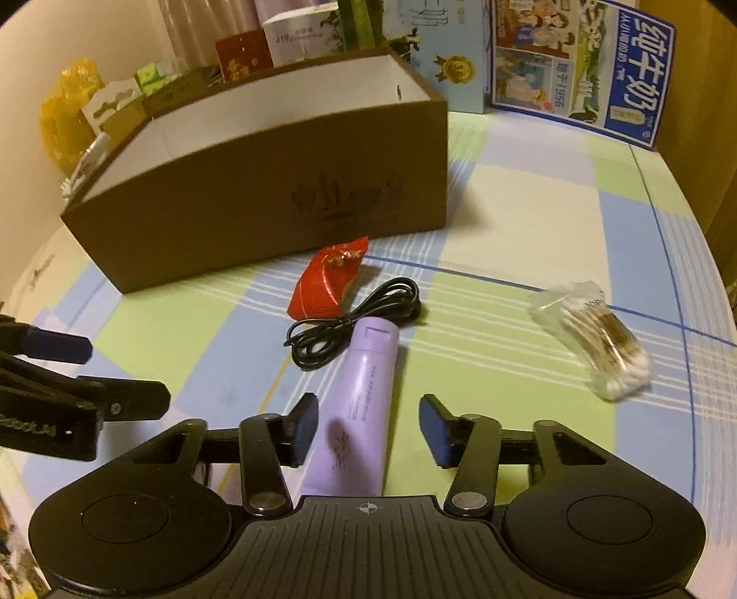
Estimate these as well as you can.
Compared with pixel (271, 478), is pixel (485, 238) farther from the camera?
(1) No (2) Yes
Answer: (2) Yes
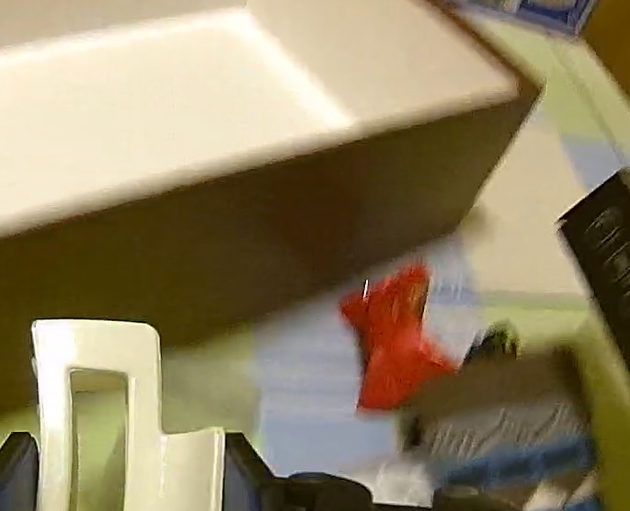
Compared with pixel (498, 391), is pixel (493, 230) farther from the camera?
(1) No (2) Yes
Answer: (2) Yes
